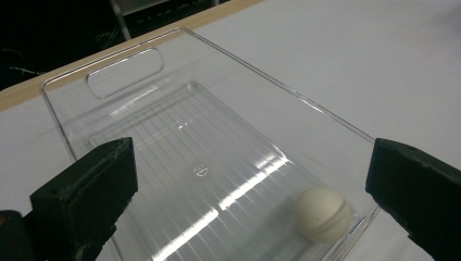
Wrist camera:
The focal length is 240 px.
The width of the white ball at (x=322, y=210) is 4 cm.
